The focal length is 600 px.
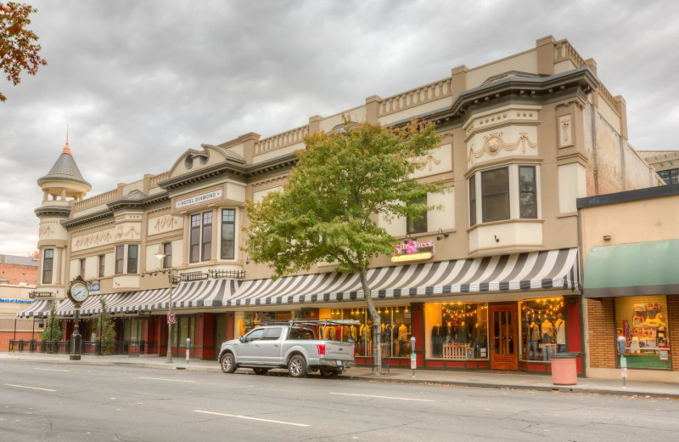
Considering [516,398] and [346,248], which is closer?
[516,398]

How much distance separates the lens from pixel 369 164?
66.9 feet

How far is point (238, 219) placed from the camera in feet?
104

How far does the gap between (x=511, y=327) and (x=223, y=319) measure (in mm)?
16623

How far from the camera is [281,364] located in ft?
67.9

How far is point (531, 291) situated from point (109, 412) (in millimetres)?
13291

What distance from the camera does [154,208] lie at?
124 feet

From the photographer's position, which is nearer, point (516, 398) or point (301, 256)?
point (516, 398)

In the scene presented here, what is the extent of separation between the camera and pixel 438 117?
23.8 meters

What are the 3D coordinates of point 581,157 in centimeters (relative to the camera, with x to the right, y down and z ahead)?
(821, -214, 2025)

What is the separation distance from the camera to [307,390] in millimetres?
15711

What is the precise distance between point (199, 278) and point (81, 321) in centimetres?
1832

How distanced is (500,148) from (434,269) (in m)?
5.14

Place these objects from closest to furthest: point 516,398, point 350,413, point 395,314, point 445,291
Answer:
point 350,413 < point 516,398 < point 445,291 < point 395,314

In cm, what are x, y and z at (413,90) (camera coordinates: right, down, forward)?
(314, -552, 2530)

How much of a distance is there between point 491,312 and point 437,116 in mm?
7906

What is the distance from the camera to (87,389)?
53.4 ft

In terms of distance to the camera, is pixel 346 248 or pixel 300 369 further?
pixel 346 248

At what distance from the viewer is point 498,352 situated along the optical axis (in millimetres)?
22125

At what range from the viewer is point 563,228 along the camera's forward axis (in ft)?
66.2

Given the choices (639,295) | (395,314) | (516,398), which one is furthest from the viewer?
(395,314)

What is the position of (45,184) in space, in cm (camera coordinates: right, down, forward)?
(-2301, -282, 4675)

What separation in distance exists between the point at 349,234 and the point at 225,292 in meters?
11.9
